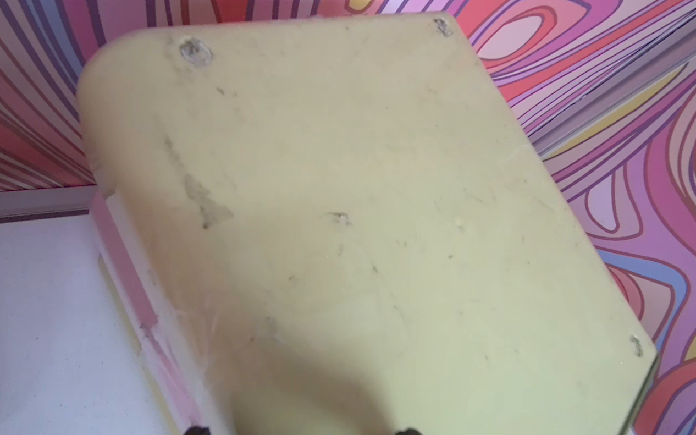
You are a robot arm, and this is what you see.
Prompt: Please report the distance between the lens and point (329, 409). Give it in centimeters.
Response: 9.2 centimeters

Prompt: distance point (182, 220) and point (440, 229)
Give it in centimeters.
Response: 8.9 centimeters

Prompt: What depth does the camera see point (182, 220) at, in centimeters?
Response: 9.5 centimeters

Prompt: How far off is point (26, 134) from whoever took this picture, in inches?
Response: 9.4 inches

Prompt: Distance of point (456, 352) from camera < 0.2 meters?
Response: yes

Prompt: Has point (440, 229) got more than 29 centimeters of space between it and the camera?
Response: no

